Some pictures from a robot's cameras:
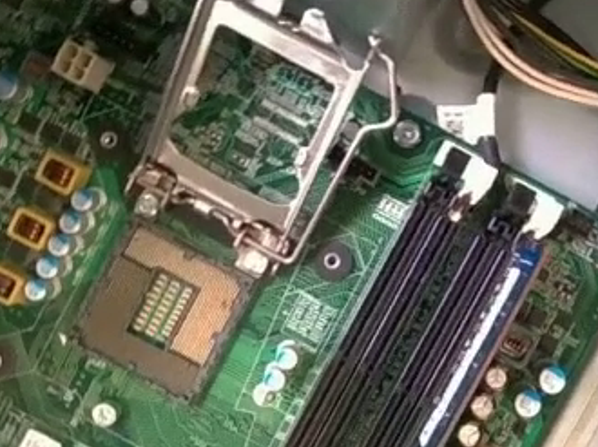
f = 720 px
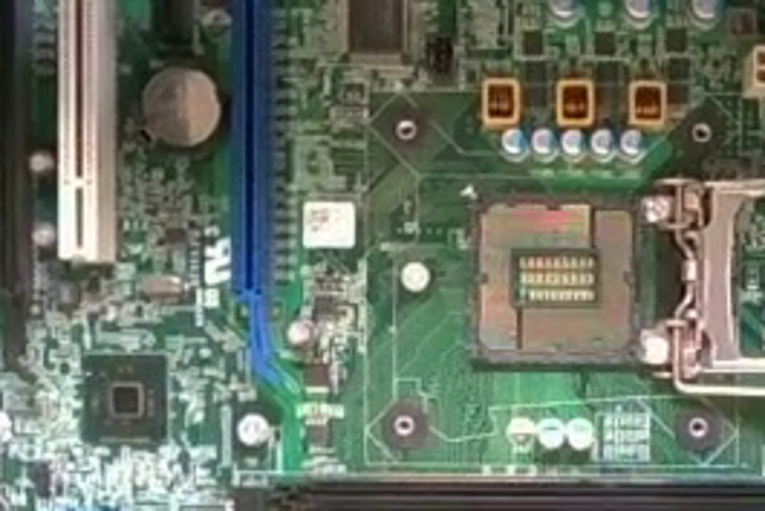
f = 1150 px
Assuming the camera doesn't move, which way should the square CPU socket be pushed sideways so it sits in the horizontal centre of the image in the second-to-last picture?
right
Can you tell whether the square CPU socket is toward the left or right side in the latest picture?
right
